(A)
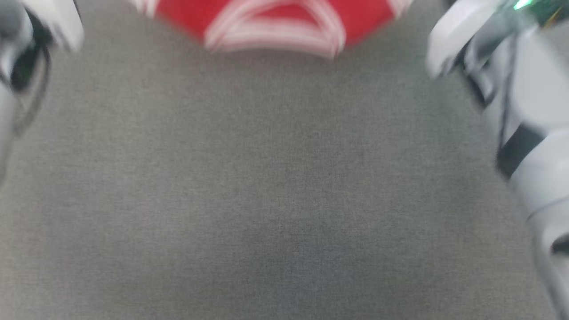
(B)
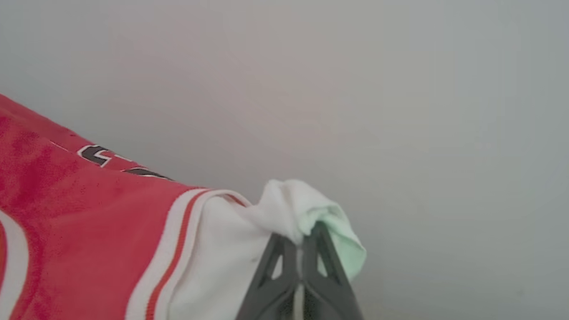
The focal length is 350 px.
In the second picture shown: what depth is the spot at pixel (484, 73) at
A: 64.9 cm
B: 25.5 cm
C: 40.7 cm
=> B
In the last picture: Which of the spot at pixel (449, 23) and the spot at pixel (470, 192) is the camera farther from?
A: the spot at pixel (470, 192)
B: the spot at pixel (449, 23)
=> A
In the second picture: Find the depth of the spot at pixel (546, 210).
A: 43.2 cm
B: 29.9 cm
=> B
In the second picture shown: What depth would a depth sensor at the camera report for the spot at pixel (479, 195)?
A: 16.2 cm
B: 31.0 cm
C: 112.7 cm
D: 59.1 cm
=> B
